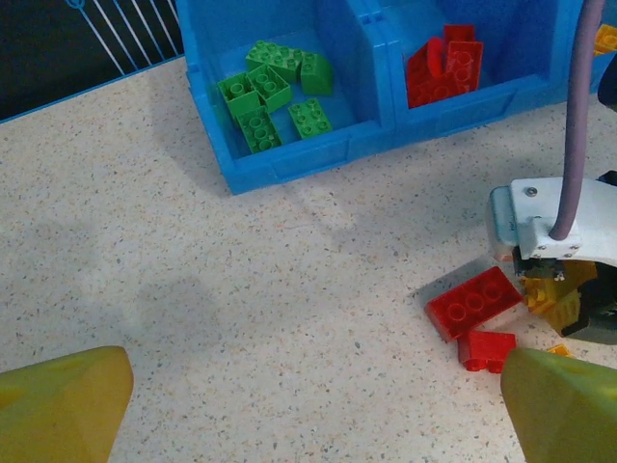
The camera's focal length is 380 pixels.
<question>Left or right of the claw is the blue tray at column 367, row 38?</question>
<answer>Confirmed: right.</answer>
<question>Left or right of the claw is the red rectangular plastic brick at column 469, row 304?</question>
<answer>Confirmed: right.</answer>
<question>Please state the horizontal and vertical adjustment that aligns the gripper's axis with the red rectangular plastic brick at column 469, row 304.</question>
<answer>The gripper should go 11.8 centimetres right and 10.5 centimetres down.</answer>
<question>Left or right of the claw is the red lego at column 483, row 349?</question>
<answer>Confirmed: right.</answer>
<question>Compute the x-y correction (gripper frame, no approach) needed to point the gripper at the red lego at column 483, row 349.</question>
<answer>To line the gripper up with the red lego at column 483, row 349 in its own frame, it should move 11.9 centimetres right and 12.0 centimetres down.</answer>
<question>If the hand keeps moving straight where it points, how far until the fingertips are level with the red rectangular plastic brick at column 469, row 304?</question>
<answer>Approx. 16.1 centimetres.</answer>
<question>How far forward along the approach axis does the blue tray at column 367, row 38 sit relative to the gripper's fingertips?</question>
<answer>Roughly 25.9 centimetres ahead of the tips.</answer>
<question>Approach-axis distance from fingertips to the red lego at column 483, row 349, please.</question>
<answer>Still 13.0 centimetres.</answer>
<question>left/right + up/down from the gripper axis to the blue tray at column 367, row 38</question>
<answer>To center the blue tray at column 367, row 38 on the tool axis, the gripper moves 4.0 centimetres right and 7.5 centimetres up.</answer>
